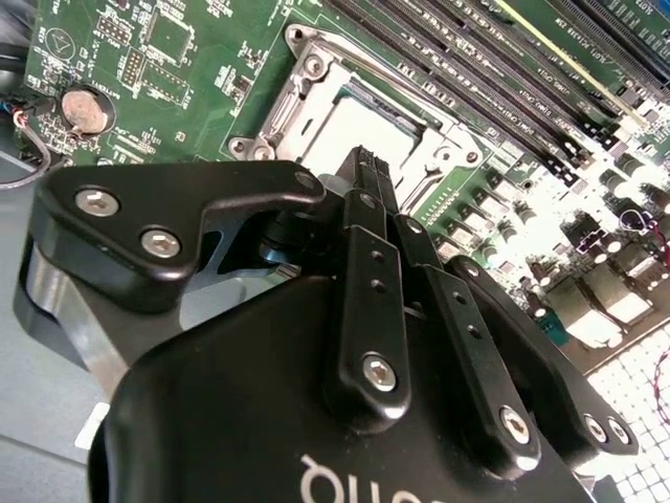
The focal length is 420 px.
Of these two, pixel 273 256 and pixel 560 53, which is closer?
pixel 273 256

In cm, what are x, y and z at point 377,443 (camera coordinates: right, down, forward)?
(0.7, 3.1, 6.5)

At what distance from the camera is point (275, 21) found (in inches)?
6.66

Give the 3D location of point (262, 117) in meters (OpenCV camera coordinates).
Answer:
(-0.032, -0.061, 0.191)

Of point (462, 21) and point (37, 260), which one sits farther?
point (462, 21)

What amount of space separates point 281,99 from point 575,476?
0.165 m

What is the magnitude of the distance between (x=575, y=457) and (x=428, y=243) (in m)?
0.065

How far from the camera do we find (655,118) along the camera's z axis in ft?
0.595

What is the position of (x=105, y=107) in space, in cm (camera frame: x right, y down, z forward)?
(-10.4, -6.5, 18.9)

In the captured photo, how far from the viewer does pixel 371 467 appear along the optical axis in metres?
0.062

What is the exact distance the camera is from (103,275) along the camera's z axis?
70 millimetres

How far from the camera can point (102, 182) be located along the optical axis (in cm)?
7.7

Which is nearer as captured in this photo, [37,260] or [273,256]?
[37,260]

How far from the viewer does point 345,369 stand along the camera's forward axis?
0.066m

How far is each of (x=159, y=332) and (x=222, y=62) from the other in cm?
14.5

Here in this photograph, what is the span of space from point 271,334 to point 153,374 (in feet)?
0.071

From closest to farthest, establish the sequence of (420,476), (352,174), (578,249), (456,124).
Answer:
(420,476), (352,174), (456,124), (578,249)

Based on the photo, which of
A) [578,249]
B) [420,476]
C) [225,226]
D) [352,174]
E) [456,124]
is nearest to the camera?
[420,476]

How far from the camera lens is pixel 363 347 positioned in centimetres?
7.1

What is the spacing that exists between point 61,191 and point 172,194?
20mm

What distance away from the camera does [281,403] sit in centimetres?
6.4

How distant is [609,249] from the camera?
0.206 meters

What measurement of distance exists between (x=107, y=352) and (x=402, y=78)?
157mm
